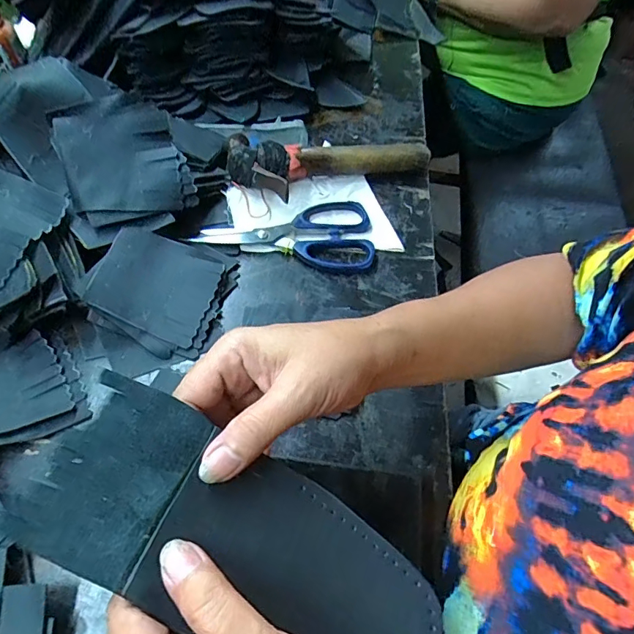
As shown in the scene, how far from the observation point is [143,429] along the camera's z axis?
227 mm

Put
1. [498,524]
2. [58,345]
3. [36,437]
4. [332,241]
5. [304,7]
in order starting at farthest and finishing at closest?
[304,7], [332,241], [58,345], [36,437], [498,524]

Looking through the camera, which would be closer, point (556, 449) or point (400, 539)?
point (556, 449)

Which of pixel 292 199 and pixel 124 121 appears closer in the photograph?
pixel 124 121

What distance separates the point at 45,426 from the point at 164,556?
0.694ft

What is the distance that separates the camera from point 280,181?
43.7 centimetres

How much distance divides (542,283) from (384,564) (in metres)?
0.221

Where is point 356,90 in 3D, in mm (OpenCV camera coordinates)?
(52, -297, 597)

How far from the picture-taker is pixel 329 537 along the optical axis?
24.0cm

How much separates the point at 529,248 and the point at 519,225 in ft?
0.165

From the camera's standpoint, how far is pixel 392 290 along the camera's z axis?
0.437m

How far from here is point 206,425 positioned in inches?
9.13

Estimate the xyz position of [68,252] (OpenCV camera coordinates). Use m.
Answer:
(-0.213, -0.055, 0.390)

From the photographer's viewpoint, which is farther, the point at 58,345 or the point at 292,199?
the point at 292,199

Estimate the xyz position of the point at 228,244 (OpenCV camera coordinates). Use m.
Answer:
(-0.087, -0.071, 0.450)

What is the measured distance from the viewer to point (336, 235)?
463 millimetres

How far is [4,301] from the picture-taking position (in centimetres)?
35.7

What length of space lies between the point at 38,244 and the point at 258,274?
0.186m

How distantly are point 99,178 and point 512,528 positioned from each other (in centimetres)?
40.7

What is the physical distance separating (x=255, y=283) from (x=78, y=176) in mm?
178

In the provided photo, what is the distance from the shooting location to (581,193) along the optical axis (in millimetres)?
826

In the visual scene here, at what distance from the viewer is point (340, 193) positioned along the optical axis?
494mm

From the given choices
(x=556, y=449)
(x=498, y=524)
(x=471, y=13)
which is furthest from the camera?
(x=471, y=13)
